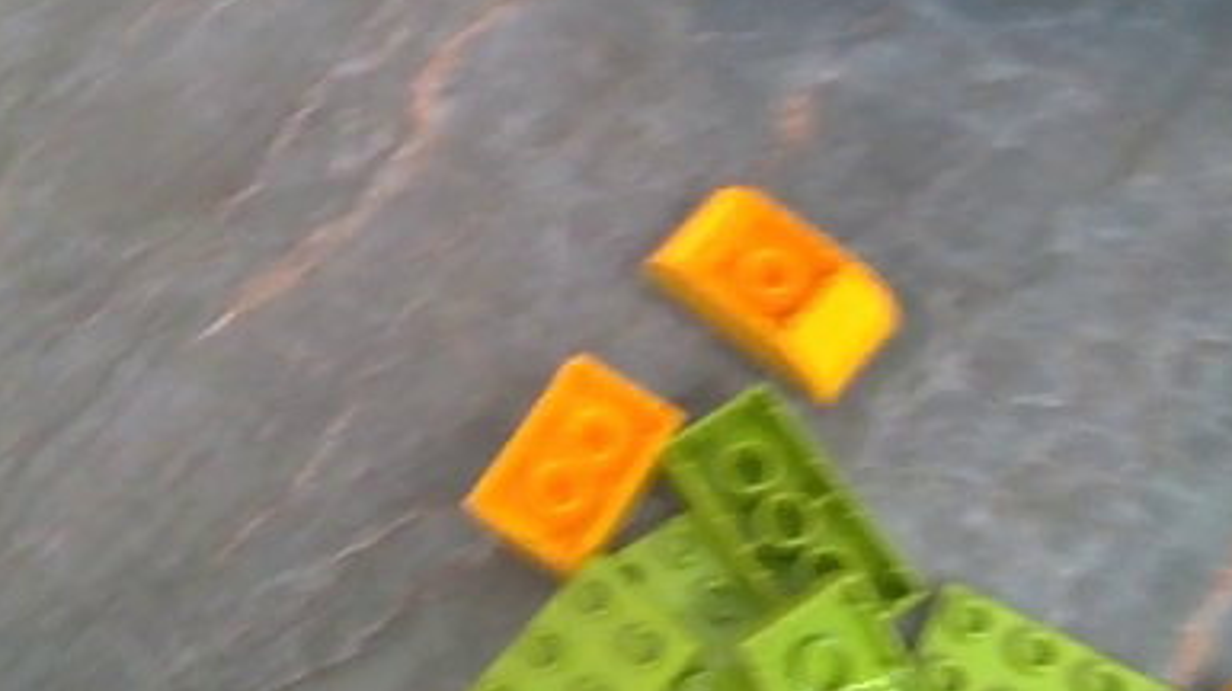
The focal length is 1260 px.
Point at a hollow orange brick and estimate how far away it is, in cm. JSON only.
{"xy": [571, 471], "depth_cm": 31.2}
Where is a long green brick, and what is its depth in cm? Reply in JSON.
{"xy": [747, 471], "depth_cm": 31.4}
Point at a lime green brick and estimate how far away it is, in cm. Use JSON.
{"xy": [1019, 686], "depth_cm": 29.2}
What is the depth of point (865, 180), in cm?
37.0
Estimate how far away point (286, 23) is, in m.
0.414
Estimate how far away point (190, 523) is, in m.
0.336
